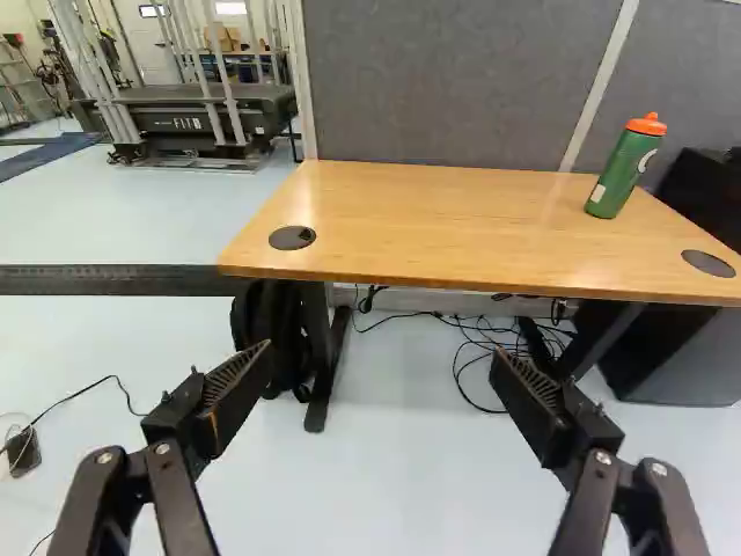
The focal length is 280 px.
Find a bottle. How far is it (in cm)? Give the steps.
Location: (624, 172)
Edges: (609, 156), (642, 173)
Span in the image = √((642 - 609)² + (173 - 156)²) = 37 px
True span ≈ 7.4 cm
Depth = focal length · true span / span in the image = 280 · 7.4 / 37 = 56.0 cm
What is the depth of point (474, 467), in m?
0.867
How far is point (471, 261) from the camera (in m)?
0.516
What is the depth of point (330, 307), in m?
1.337
